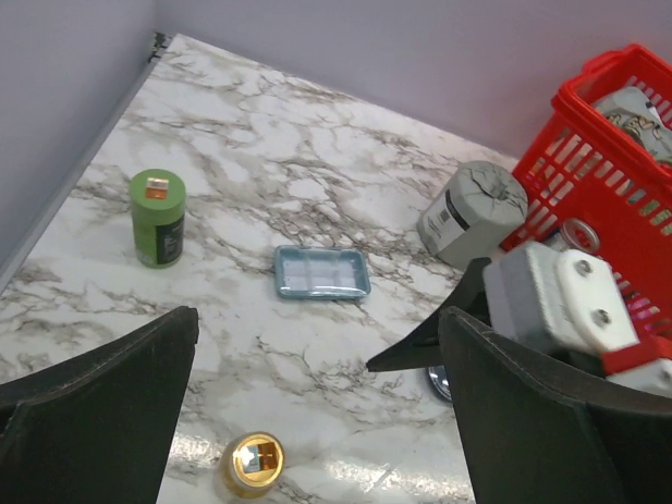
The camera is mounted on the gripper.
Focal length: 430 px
Question: is the camera less than 10 in away from the grey cylinder at pixel (472, 213)
1. Yes 2. No
Answer: 2

Question: is the camera less than 8 in away from pixel (286, 396)
1. Yes 2. No
Answer: 2

Question: is the camera less than 12 in away from pixel (523, 213)
1. Yes 2. No
Answer: 2

Question: is the camera less than 10 in away from pixel (203, 177)
1. Yes 2. No
Answer: 2

Question: is the camera less than 13 in away from pixel (217, 159)
1. No 2. Yes
Answer: 1

Question: is the camera less than 10 in away from pixel (72, 37)
1. Yes 2. No
Answer: 2

Question: How far does pixel (49, 90) lie from the point of view of this shot?
1. 8.5 in 2. 3.9 in 3. 18.2 in 4. 39.3 in
Answer: 3

